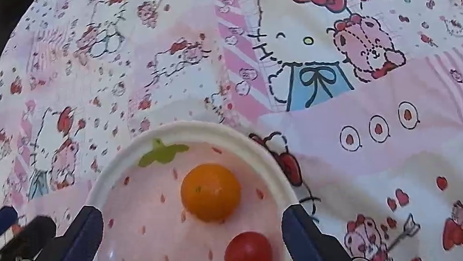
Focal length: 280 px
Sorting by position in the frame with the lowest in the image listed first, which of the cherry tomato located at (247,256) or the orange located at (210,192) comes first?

the cherry tomato

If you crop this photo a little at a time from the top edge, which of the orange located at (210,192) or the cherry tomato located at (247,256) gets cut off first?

the orange

